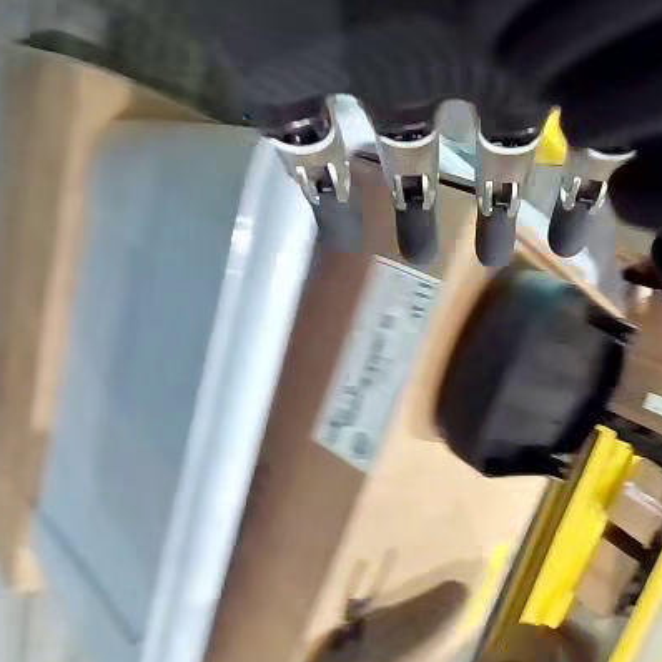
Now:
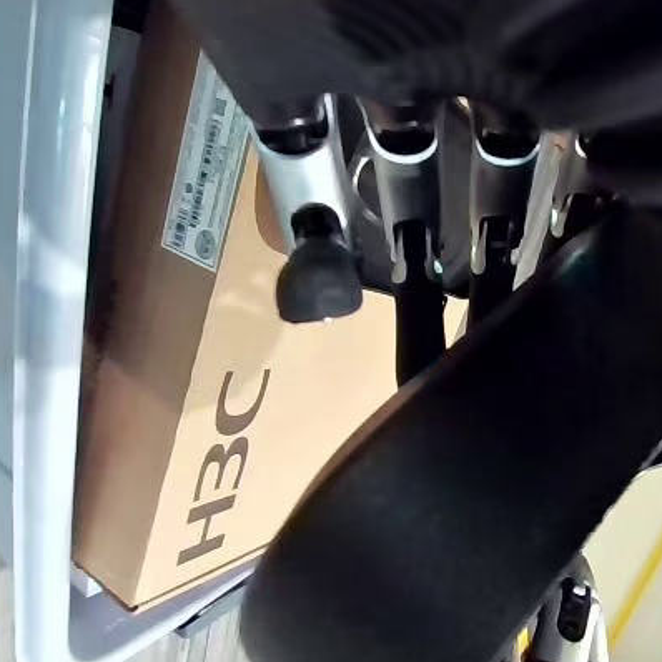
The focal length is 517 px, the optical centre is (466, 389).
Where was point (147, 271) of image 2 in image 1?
[297, 461]
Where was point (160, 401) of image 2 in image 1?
[293, 578]
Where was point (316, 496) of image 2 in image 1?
on the gripper
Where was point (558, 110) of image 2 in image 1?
on the gripper
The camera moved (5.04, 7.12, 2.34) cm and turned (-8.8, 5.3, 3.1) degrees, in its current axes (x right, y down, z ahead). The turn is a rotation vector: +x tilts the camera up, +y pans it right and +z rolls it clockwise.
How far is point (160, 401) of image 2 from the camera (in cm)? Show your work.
In image 1: (293, 578)
Lens distortion: small
Corrected for the turn = (293, 578) rotated by (8.8, -5.3, -3.1) degrees = (256, 507)
Parallax in y = 507 - 401 = 106 px
Pixels from centre = 507 - 389 = 118 px
Depth = (focal length × move down - pixels from centre × move ahead) / parallax = (517 × 7.12 - 118 × 2.34) / 106 = (3681.04 - 276.12) / 106 = 3404.92 / 106 = 32.1 cm
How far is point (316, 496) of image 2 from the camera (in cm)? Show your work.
In image 1: it moves with the camera, so can't triangulate
Depth ≈ 10.1 cm
